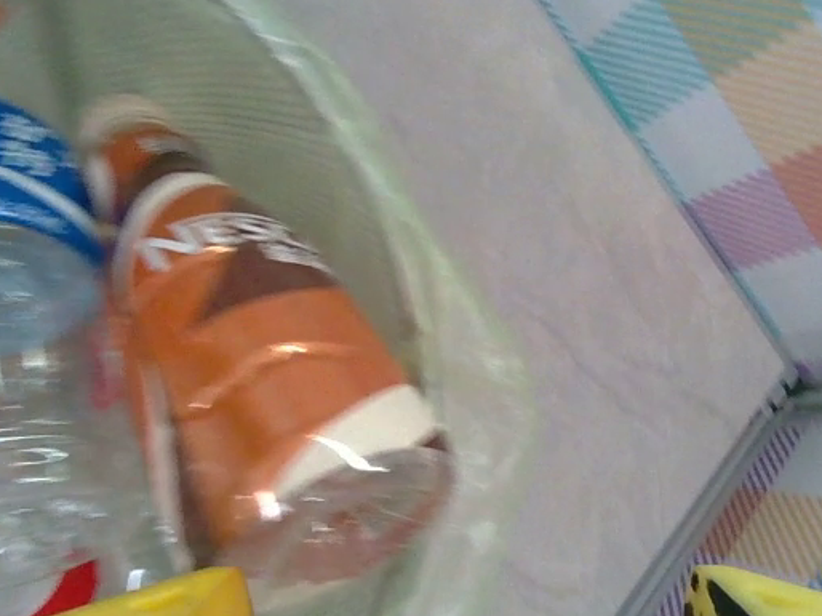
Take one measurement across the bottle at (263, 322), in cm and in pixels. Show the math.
Real size ≈ 5.0 cm
Edge pixels: (130, 389), (338, 285)
Apparent size = √((338 − 130)² + (389 − 285)²) = 233 px
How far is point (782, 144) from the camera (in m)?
0.51
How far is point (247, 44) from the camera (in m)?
0.15
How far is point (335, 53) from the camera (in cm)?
46.0
